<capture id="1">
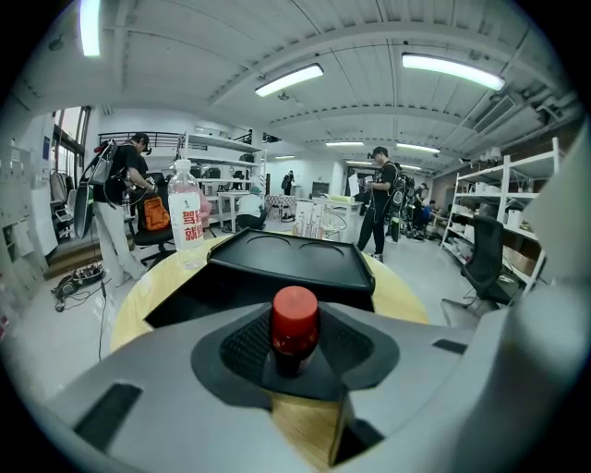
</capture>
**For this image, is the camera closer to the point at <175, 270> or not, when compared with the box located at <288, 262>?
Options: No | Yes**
No

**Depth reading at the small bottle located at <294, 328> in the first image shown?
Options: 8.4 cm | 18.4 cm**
8.4 cm

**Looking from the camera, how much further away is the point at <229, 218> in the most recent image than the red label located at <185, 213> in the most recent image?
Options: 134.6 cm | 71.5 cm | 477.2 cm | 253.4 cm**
253.4 cm

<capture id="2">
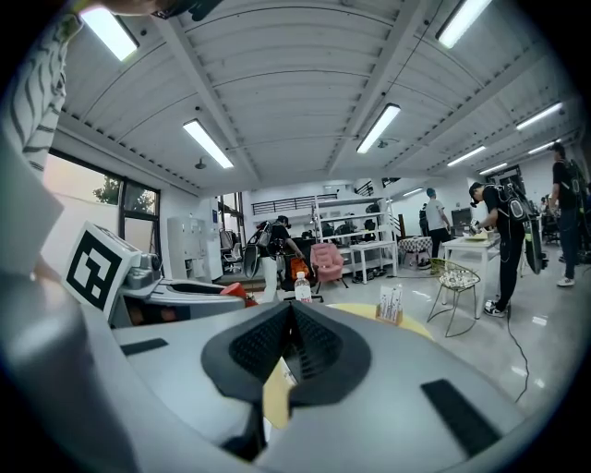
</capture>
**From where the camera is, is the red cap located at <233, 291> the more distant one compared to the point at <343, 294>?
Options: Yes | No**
No

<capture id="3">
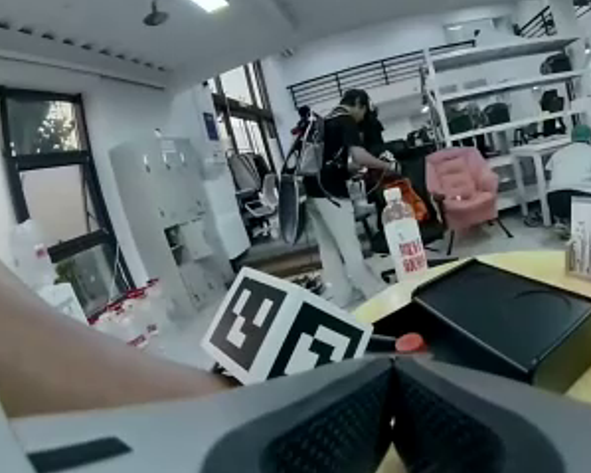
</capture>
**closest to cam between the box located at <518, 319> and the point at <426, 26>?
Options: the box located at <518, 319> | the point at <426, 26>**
the box located at <518, 319>

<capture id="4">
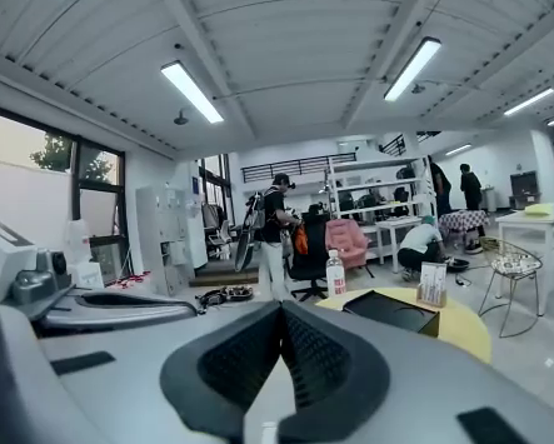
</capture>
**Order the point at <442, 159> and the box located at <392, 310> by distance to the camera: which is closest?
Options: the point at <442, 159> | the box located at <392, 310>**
the box located at <392, 310>

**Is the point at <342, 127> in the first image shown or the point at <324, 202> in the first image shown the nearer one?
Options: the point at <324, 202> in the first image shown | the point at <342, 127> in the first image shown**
the point at <324, 202> in the first image shown

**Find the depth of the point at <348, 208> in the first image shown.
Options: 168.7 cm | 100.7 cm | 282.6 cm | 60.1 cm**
168.7 cm

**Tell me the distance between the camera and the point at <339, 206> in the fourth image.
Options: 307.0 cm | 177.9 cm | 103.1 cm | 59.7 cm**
307.0 cm

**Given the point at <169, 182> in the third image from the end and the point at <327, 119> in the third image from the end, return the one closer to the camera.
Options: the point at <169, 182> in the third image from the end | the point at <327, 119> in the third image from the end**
the point at <327, 119> in the third image from the end

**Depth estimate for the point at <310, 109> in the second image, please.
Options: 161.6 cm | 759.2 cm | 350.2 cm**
161.6 cm

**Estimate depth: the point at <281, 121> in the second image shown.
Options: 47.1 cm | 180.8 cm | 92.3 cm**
180.8 cm

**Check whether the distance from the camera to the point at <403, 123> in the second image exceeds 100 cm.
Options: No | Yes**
Yes

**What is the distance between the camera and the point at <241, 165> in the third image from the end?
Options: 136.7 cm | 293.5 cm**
293.5 cm

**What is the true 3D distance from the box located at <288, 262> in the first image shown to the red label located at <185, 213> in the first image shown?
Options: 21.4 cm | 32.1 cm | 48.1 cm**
21.4 cm

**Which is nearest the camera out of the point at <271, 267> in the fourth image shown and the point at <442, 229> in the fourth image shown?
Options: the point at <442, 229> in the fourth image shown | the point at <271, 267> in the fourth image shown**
the point at <271, 267> in the fourth image shown

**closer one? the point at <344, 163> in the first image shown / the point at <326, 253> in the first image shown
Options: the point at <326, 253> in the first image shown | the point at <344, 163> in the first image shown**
the point at <326, 253> in the first image shown

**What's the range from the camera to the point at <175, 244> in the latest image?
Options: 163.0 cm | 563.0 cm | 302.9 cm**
302.9 cm

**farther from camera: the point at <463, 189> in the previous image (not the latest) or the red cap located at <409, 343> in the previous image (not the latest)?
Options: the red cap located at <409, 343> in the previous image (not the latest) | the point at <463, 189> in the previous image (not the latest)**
the point at <463, 189> in the previous image (not the latest)

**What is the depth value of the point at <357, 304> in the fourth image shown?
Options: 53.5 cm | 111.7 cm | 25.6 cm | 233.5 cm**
53.5 cm

